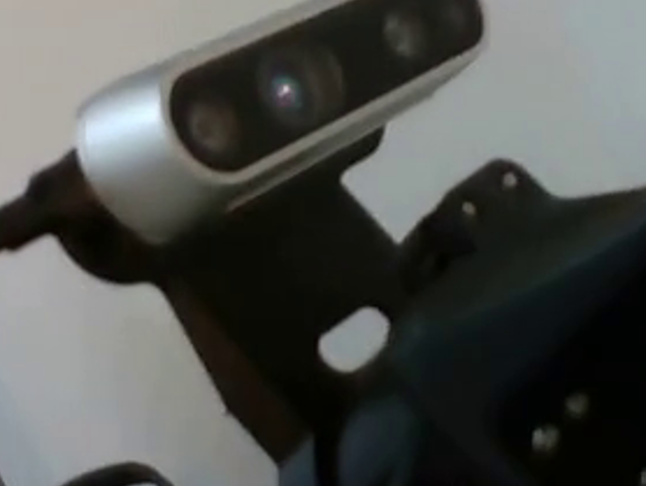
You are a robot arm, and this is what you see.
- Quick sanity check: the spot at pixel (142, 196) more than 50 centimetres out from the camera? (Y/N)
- N.
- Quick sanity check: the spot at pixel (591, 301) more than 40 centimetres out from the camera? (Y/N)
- N.
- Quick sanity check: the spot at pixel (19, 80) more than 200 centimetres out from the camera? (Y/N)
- N.
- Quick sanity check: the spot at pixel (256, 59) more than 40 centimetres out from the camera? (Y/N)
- N.
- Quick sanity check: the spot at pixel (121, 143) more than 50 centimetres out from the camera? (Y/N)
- N.
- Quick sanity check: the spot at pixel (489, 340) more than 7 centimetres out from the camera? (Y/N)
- Y.
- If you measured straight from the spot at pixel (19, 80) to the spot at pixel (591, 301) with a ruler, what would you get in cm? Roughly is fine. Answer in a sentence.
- The actual distance between the spot at pixel (19, 80) and the spot at pixel (591, 301) is close to 75 centimetres.
